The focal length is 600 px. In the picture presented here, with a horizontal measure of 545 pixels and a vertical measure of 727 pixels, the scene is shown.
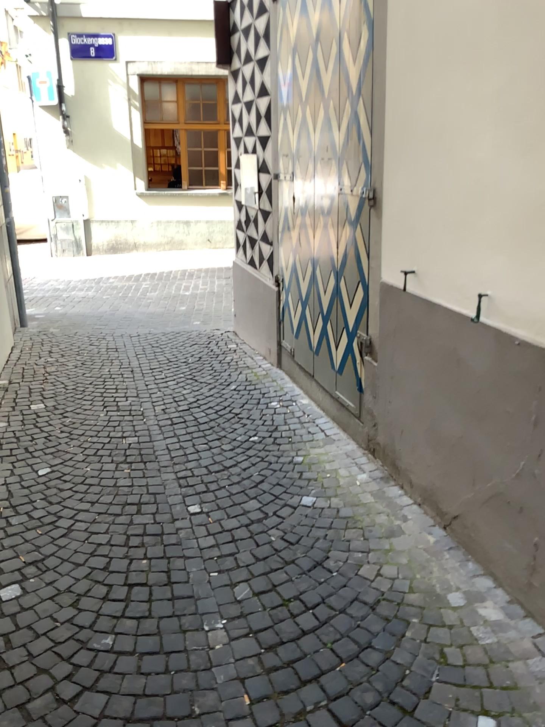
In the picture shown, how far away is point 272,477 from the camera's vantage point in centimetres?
323

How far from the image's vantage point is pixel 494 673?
191 cm

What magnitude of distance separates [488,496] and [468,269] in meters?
0.86

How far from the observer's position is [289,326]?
14.5 ft

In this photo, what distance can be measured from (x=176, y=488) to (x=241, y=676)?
4.20 feet

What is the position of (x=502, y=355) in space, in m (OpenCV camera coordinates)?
(0.82, 0.00, 2.13)

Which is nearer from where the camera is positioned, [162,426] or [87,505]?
[87,505]

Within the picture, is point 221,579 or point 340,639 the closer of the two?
point 340,639

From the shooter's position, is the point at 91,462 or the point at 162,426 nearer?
the point at 91,462

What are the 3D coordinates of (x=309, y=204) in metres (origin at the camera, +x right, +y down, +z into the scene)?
(0.24, -0.95, 3.78)

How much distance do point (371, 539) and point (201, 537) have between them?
0.75 metres

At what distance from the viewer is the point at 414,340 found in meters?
2.71

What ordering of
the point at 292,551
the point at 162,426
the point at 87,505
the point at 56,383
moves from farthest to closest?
1. the point at 56,383
2. the point at 162,426
3. the point at 87,505
4. the point at 292,551

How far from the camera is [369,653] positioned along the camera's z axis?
2.02 meters

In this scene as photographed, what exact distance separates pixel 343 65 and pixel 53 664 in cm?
291

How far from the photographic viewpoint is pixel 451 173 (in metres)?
2.29

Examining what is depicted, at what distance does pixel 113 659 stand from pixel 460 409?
156 cm

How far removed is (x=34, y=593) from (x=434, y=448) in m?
1.72

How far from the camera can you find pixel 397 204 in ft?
9.02

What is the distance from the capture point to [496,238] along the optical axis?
6.91 feet

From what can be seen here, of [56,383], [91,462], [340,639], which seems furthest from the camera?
[56,383]

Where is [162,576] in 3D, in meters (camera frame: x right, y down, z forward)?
(-0.44, 0.88, 2.41)

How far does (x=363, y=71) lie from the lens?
283cm
